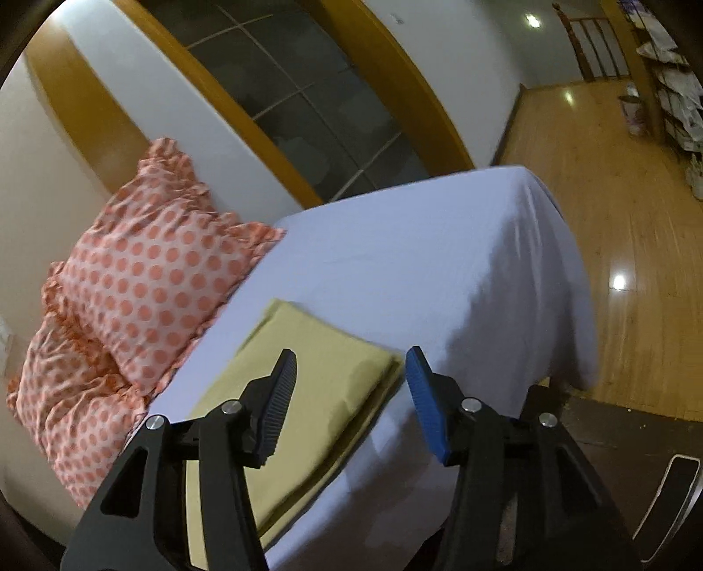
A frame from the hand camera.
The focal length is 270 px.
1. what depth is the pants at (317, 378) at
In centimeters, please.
Approximately 16.2cm
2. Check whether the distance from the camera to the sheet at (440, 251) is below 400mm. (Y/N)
Y
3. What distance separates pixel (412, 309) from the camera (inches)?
Approximately 6.3in
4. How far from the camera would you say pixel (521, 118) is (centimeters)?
Approximately 183.0cm
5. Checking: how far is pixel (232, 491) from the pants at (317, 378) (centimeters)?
Approximately 12.0cm
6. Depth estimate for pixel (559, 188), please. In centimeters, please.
Approximately 104.7cm
